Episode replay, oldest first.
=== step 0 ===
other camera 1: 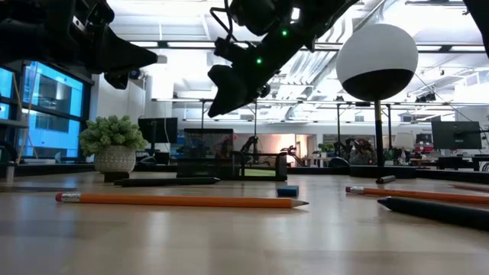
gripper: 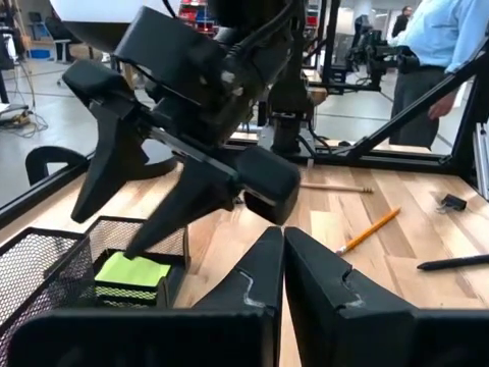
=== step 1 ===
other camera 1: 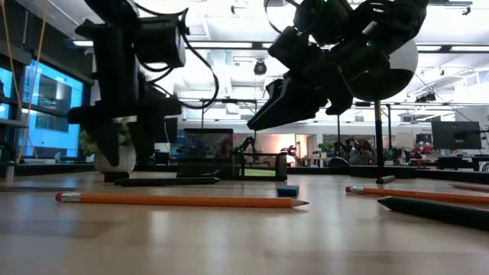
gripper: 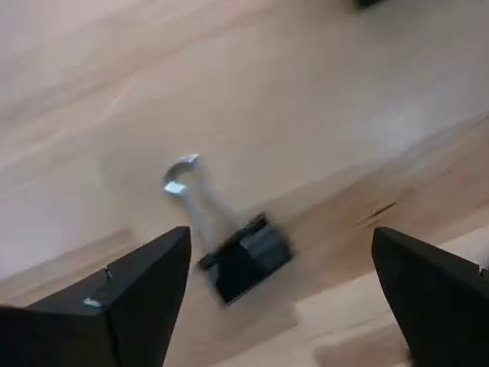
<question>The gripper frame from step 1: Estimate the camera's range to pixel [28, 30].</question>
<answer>Around 124 mm.</answer>
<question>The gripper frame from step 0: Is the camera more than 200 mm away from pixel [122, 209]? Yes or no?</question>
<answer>Yes.</answer>
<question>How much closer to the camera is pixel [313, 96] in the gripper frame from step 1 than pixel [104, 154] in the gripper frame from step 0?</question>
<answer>116 mm.</answer>
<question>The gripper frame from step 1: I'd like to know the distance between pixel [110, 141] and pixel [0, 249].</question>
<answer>Around 63 mm.</answer>
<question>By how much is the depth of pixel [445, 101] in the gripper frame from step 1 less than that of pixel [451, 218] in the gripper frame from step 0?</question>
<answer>377 mm.</answer>
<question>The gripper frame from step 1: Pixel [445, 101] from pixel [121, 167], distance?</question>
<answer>Around 131 mm.</answer>
